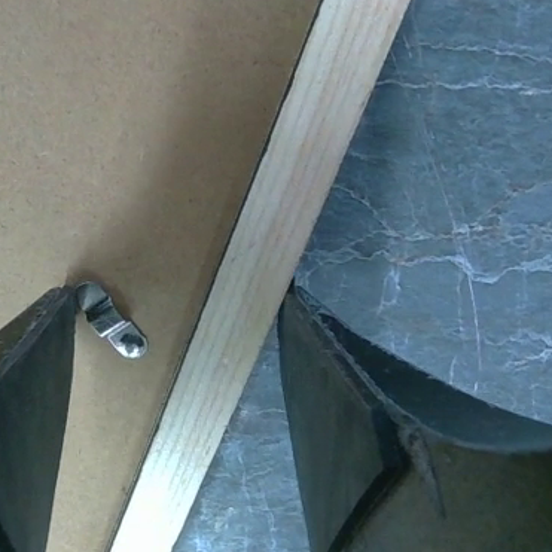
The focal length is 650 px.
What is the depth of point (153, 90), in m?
0.144
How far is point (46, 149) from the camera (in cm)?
14.9
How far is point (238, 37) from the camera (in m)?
0.139
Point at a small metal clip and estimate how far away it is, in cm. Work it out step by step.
Location: (118, 329)
Edge pixels: (78, 284), (140, 356)
Span in the image = √((140 − 78)² + (356 − 284)²) = 95 px
Real span ≈ 2.5 cm
Distance from the camera = focal length × real span ÷ span in the image = 650 × 2.5 ÷ 95 = 17.1 cm
